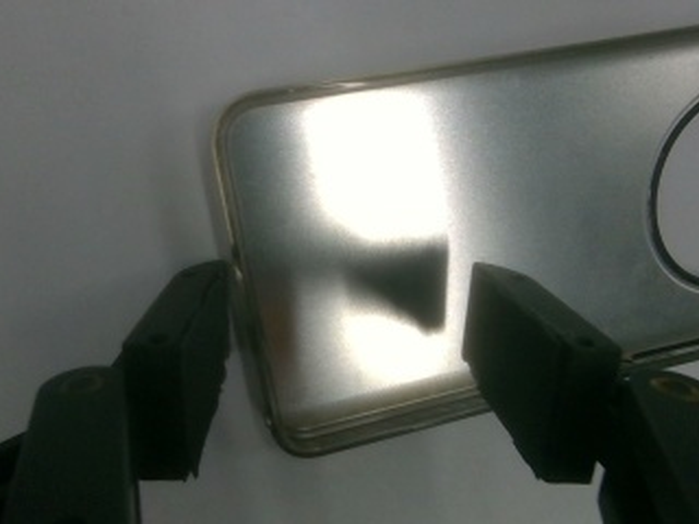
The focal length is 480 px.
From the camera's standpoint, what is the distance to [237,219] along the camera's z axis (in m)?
0.102

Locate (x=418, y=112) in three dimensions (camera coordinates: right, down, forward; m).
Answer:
(0.015, -0.033, 0.107)

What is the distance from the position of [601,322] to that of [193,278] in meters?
0.109

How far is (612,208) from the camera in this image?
0.127 metres

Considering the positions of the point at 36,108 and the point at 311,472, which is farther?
the point at 311,472

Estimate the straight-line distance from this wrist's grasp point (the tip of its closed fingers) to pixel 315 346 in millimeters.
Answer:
15

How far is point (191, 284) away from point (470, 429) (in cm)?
8.8

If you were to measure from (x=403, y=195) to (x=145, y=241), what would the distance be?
0.190 feet

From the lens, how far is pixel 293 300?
109 millimetres

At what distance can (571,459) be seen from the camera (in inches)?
2.80

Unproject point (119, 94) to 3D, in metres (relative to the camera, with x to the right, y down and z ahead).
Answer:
(-0.046, -0.033, 0.090)

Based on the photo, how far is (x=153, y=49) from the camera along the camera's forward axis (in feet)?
0.294

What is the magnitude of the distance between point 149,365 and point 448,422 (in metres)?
0.087

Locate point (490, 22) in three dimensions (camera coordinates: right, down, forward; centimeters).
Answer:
(3.1, -5.2, 10.7)

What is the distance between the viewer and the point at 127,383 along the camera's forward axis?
0.061 m

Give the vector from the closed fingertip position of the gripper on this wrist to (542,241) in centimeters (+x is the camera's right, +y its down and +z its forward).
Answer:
(5.0, -1.2, 1.1)

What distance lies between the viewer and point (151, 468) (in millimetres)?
64

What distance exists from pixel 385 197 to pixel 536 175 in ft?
0.126

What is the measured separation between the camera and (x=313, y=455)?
0.377 ft

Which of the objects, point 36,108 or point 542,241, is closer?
point 36,108

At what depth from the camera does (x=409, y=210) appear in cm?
11.2

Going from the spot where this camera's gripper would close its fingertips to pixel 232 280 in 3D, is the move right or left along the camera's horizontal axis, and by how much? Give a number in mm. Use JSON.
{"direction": "left", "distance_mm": 24}

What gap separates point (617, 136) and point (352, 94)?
0.223 feet

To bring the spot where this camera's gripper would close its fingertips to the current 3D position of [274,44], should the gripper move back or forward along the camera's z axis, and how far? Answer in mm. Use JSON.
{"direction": "back", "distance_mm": 17}
